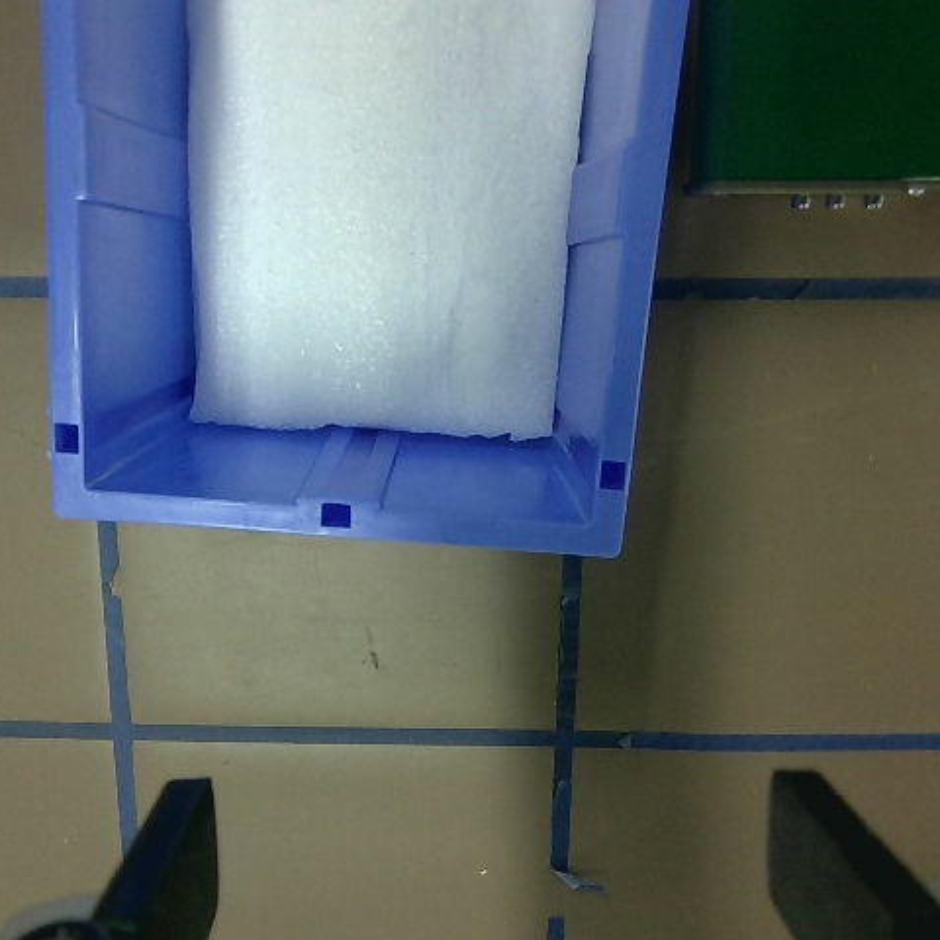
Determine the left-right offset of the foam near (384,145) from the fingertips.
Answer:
0.027 metres left.
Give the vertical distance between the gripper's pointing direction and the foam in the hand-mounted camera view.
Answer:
0.169 metres up.
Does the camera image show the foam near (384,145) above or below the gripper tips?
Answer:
Above.
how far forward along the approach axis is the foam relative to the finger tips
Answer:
About 0.241 metres.
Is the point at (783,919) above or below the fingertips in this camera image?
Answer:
Below.
